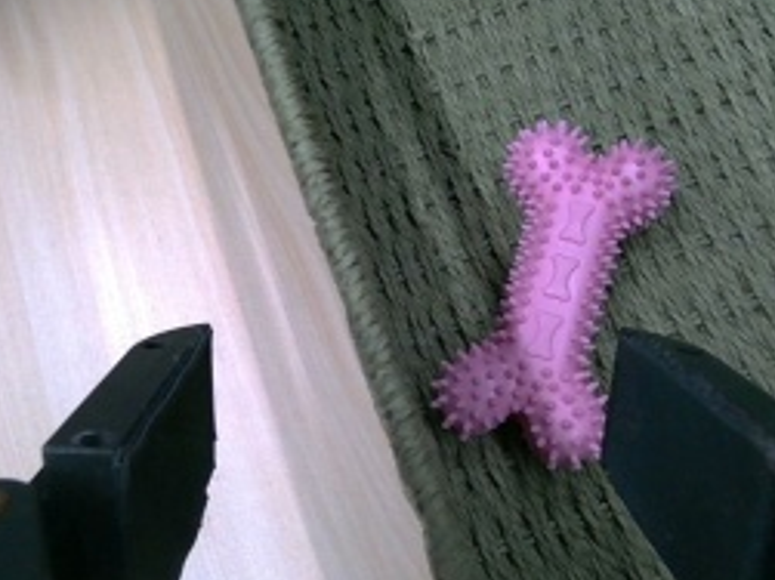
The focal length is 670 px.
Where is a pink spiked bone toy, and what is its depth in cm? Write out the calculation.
Position in the image: (594, 195)
Edge pixels: (518, 413), (592, 155)
Span in pixels = sqrt((592 - 518)**2 + (413 - 155)**2) = 268 px
Actual span ~ 9.3 cm
Depth = focal length * actual span / span in pixels = 670 * 9.3 / 268 = 23.3 cm
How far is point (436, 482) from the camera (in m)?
0.127
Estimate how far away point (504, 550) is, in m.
0.230
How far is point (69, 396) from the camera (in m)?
0.272
